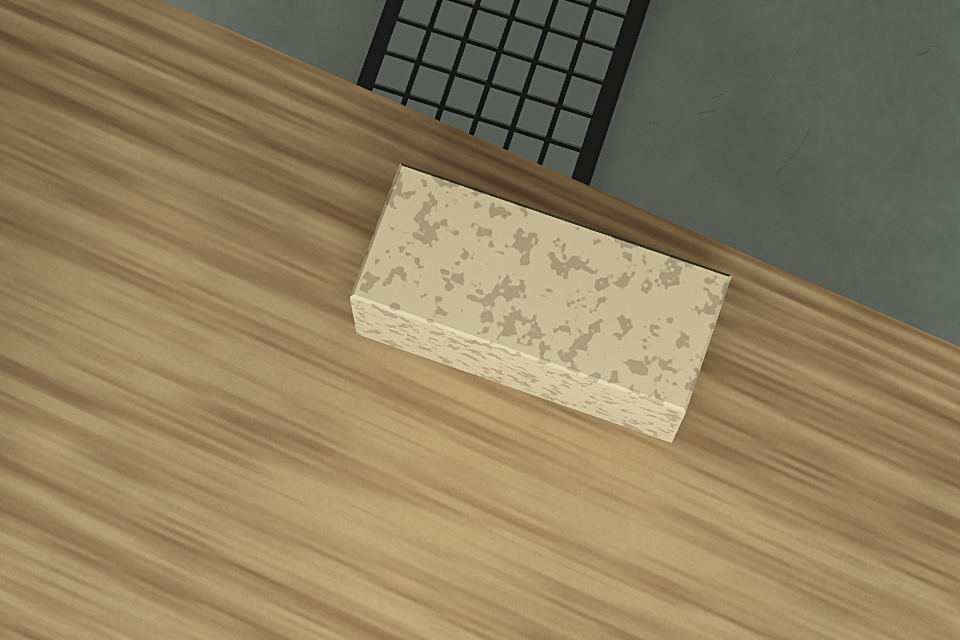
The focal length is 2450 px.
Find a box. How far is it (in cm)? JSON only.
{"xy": [537, 302], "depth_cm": 58.3}
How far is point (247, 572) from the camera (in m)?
0.609
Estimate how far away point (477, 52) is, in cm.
125.9
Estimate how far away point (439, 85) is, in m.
1.255
